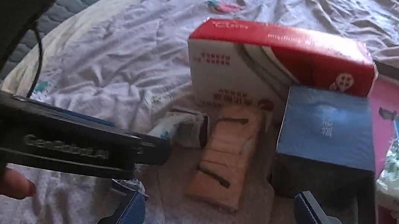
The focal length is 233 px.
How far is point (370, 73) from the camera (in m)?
0.167
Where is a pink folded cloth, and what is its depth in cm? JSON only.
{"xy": [222, 160], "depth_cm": 19.4}
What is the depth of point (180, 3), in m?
0.447
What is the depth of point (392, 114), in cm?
22.6
